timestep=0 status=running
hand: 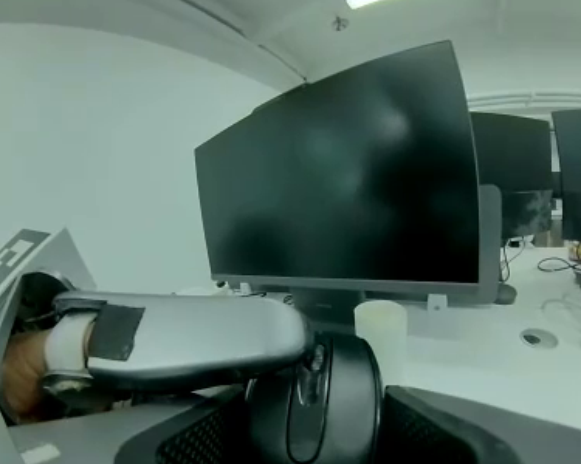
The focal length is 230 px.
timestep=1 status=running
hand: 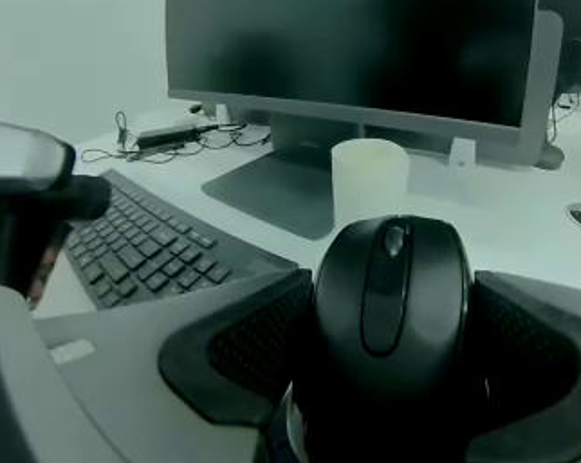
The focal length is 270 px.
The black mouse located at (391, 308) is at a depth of 9.5 centimeters.
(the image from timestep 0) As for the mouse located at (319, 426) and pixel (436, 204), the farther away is pixel (436, 204).
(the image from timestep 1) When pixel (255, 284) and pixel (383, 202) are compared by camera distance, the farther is pixel (383, 202).
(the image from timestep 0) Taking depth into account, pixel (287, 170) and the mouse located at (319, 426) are 34.8 centimeters apart.
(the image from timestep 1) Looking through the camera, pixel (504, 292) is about 7.5 centimeters away.
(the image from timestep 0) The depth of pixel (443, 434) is 4.6 centimeters.
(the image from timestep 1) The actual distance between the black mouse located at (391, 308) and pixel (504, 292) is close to 4.0 centimeters.
